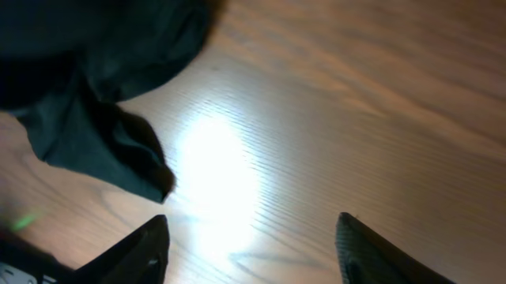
How far is the black cloth seen at [96, 50] beyond where the jaws currently end, along the gripper axis? Report lengths in inches. A rough figure will do.
8 inches.

Measure how far the black cloth seen at [96, 50] sits above or below the gripper's centerline in the wrist view. Report lengths in inches. A rough figure will do.
2 inches up.

For alignment with the black cloth seen at [96, 50], what lateral step should the arm take? Report lengths in inches. A rough figure will do.
6 inches to the left.

